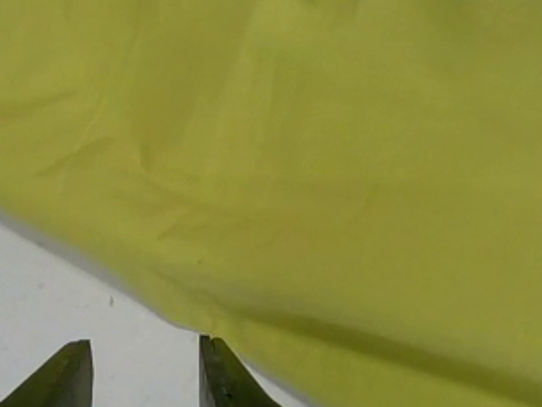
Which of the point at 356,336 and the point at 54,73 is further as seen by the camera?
the point at 54,73

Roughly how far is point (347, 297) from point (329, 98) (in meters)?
0.078

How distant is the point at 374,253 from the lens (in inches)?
10.50

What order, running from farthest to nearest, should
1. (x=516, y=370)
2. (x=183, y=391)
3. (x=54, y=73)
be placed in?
(x=54, y=73) > (x=183, y=391) > (x=516, y=370)

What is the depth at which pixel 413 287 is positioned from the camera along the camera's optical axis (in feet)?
0.853

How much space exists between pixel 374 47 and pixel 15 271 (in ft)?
0.613

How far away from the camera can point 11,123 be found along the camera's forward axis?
340 mm

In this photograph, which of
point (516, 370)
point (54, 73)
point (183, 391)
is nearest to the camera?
point (516, 370)

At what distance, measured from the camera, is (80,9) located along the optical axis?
13.62 inches

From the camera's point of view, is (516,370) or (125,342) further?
(125,342)

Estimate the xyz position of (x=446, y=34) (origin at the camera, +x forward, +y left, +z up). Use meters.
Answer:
(0.283, -0.065, 0.063)

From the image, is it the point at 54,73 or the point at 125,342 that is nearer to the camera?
the point at 125,342

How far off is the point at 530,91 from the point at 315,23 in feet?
0.274

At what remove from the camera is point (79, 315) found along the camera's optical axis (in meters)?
0.303

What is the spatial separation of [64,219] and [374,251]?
0.462 ft

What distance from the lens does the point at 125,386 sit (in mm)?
287

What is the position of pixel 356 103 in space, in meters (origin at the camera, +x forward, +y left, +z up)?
(0.282, -0.032, 0.038)

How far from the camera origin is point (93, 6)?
0.344m

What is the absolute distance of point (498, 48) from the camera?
0.278 m

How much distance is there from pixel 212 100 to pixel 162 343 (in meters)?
0.104

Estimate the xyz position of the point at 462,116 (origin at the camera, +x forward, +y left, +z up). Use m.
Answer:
(0.273, -0.069, 0.031)

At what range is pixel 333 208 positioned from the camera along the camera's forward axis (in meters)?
0.274

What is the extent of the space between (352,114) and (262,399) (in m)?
0.188
